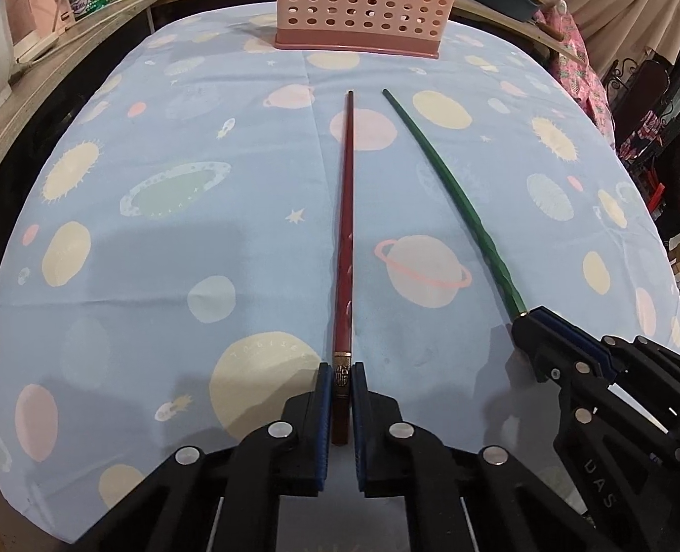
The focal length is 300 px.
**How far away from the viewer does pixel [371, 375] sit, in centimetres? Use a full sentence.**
From the lens, pixel [371, 375] is about 12.8 cm away.

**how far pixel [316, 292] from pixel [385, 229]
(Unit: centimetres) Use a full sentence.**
A straight line from pixel [316, 292] to pixel [385, 229] would be 5.1 cm long.

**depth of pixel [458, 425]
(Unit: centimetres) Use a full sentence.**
The z-distance from the camera to pixel [458, 425] is 12.0 cm.

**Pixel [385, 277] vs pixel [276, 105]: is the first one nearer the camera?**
yes

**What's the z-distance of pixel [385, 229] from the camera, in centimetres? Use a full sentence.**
The distance between the lens and pixel [385, 229] is 16.0 cm.

